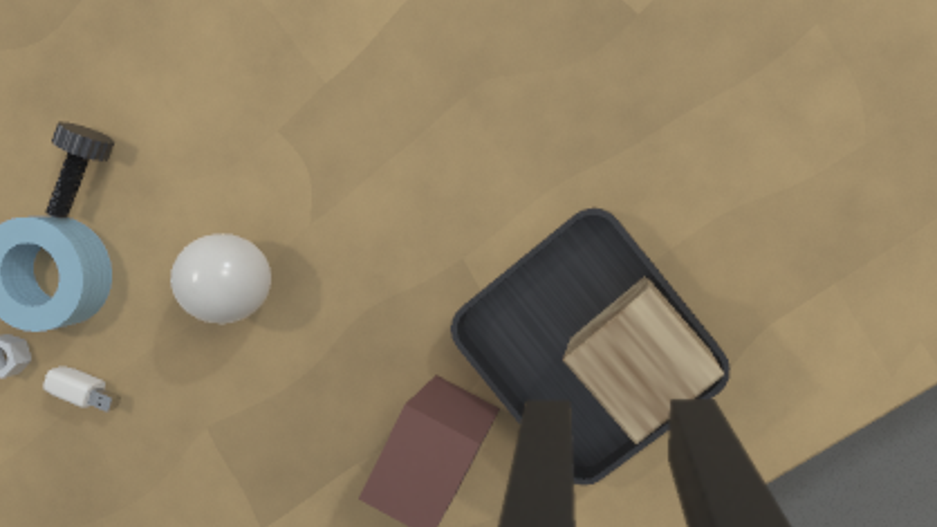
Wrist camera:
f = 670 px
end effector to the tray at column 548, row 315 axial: 8.0 inches
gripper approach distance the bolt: 9.0 inches
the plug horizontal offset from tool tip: 10.0 inches left
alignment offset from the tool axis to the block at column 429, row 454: 2.6 inches left, 4.0 inches down
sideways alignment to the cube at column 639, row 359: 0.9 inches right
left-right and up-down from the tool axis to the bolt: 9.7 inches left, 0.5 inches up
